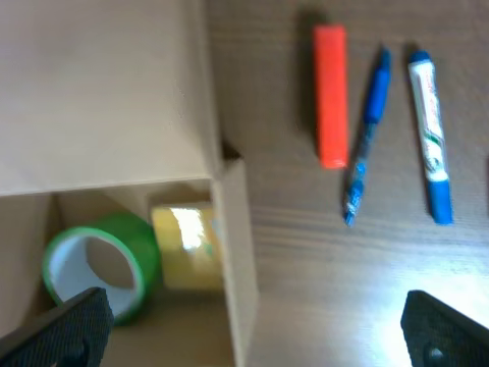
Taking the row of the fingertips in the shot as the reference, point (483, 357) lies below it.
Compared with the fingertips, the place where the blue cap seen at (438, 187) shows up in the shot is higher.
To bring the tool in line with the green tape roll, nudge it left.
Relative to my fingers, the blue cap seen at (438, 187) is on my right.
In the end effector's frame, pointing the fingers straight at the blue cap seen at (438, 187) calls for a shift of 146 millimeters right and 43 millimeters down.
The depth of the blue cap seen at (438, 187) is 267 millimeters.
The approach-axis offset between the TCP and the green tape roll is 169 millimeters.
